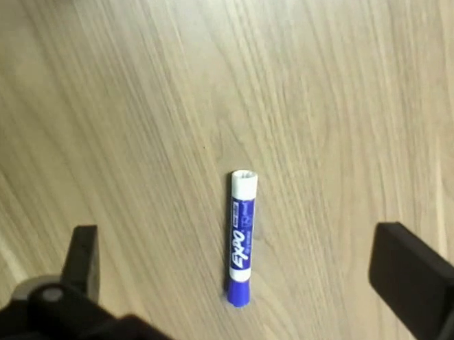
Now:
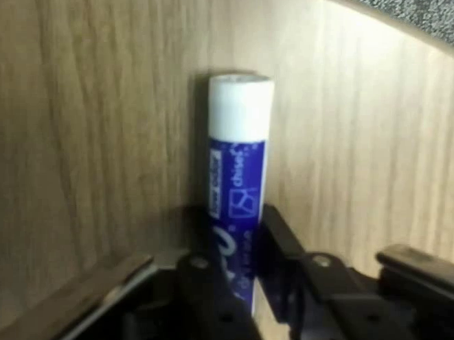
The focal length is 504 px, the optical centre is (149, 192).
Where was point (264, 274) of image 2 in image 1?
on the gripper
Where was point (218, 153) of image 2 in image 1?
moved
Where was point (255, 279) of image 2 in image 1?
on the gripper
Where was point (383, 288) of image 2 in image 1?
on the gripper
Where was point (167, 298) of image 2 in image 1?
on the gripper
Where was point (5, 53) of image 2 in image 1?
out of view
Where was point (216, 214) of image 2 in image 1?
on the gripper
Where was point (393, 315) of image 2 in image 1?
on the gripper
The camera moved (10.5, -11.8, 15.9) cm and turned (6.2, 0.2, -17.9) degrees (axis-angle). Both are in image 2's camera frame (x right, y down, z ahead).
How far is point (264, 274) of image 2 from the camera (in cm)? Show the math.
Match in image 1: it moves with the camera, so can't triangulate
Depth ≈ 12.6 cm
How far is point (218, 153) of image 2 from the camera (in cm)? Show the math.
Match in image 1: it moved, so can't triangulate
Depth ≈ 15.0 cm
